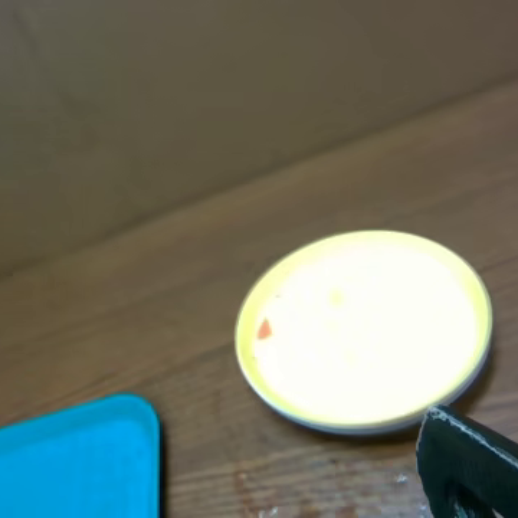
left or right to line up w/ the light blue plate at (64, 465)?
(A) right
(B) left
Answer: B
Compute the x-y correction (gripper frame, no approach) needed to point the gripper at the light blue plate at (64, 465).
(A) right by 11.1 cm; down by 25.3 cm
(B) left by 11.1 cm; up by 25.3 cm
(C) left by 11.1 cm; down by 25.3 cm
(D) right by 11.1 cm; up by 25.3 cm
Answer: C
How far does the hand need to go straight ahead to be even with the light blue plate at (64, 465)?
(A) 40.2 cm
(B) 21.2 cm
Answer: B
